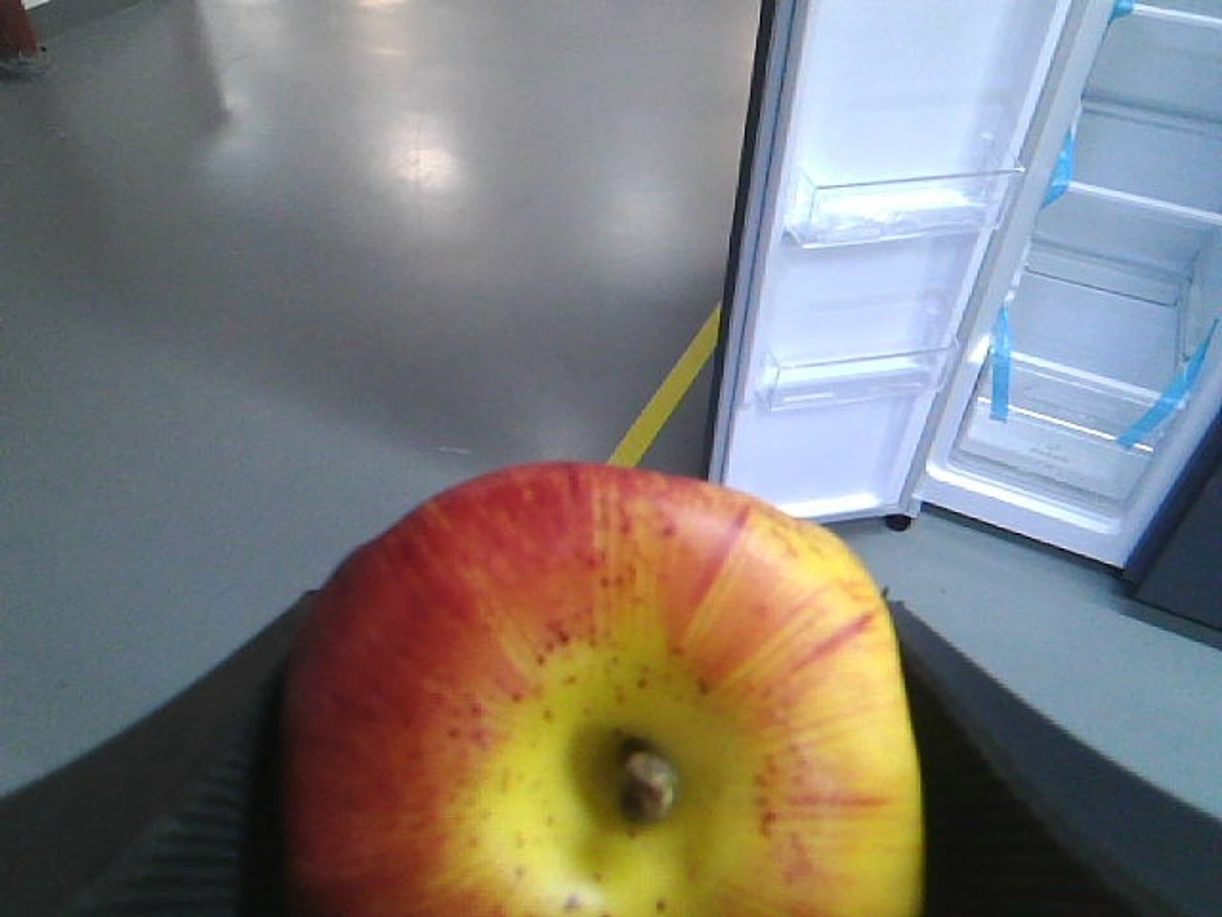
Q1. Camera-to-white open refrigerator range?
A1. About 128.7 centimeters

